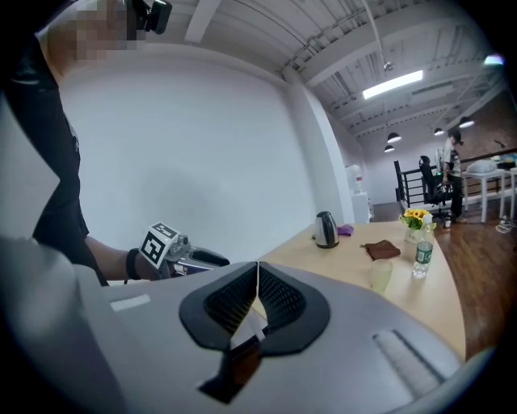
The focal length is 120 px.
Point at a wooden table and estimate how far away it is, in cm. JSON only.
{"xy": [339, 258], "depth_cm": 54.5}
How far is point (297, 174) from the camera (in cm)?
120.6
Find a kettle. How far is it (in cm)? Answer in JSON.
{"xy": [325, 230], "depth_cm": 66.9}
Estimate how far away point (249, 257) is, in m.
0.79
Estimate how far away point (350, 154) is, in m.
3.24
